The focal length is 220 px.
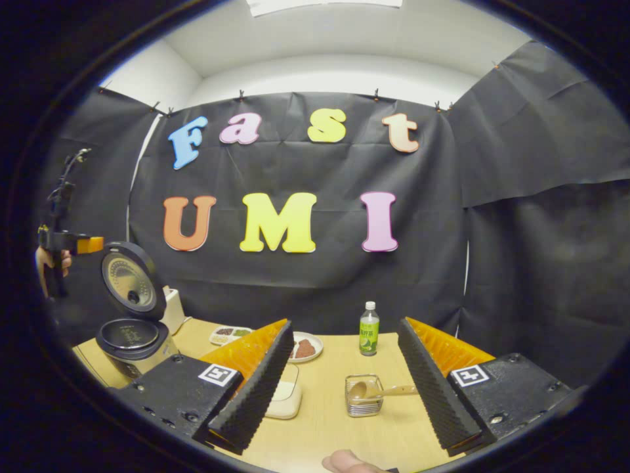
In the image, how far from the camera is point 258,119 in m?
0.961

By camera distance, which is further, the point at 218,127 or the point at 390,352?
the point at 218,127

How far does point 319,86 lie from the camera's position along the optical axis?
38.74 inches

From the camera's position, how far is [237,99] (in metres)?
0.945

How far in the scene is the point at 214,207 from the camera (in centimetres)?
94.6

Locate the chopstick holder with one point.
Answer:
[363,399]

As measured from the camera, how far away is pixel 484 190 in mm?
685

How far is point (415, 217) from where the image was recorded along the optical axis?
91.3cm

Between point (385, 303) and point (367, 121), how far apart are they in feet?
3.511

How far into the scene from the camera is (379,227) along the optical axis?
91.5 cm

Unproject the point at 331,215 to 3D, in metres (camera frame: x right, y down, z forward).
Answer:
(0.072, -0.106, 0.957)

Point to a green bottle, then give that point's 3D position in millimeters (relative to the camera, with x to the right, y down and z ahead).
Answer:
[369, 328], at (160, 326, 586)

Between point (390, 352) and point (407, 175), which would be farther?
point (407, 175)

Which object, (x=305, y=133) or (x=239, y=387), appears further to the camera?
(x=305, y=133)

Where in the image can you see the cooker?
(131, 332)

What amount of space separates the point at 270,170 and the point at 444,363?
1.030m

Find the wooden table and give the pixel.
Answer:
(332, 427)

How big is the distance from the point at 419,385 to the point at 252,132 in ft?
3.947

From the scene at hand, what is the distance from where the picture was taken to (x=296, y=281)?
93.1cm

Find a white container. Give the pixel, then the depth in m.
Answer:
[286,394], 0.359 m

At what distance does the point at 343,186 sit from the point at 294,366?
860mm

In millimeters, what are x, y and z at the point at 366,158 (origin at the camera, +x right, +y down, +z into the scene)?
(239, -432, 945)
